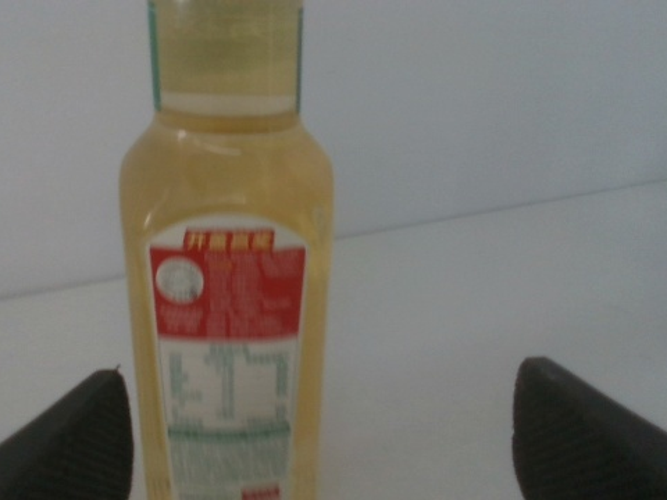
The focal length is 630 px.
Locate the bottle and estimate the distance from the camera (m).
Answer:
(229,290), 0.170 m

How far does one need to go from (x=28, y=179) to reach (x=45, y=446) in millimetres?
296

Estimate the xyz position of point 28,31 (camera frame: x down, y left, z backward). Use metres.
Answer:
(-0.110, 0.153, -0.310)

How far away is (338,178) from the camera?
433mm

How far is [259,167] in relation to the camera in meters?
0.179

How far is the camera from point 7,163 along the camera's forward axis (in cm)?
33.5

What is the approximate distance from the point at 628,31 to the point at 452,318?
0.912 ft

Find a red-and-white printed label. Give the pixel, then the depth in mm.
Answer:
(229, 353), 180 mm

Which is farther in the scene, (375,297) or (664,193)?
(664,193)

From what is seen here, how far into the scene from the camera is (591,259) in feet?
1.480

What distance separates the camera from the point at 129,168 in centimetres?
17.6

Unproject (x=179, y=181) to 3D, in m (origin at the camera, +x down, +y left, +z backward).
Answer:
(-0.019, 0.042, -0.169)

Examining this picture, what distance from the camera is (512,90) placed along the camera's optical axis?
465 mm

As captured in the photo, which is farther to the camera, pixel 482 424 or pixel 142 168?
pixel 482 424

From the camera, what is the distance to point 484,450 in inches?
11.06

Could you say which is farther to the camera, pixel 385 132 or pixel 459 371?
pixel 385 132

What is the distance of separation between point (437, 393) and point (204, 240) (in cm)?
18.6

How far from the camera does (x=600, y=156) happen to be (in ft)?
1.766

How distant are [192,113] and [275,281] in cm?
5.8
